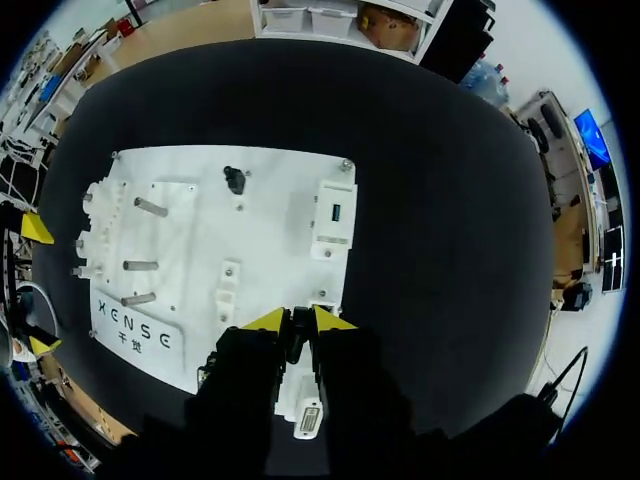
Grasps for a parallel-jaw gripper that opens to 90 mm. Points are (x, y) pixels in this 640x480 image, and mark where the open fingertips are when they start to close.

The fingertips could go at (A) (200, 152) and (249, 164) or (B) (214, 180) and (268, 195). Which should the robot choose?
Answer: B

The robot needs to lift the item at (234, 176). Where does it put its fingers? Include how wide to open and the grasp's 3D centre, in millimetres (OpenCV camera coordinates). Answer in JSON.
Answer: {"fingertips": [[223, 185], [257, 188]], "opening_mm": 29, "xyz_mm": [-54, -37, 158]}

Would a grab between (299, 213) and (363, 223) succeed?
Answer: Yes

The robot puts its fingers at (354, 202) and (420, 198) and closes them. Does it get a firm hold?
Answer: No

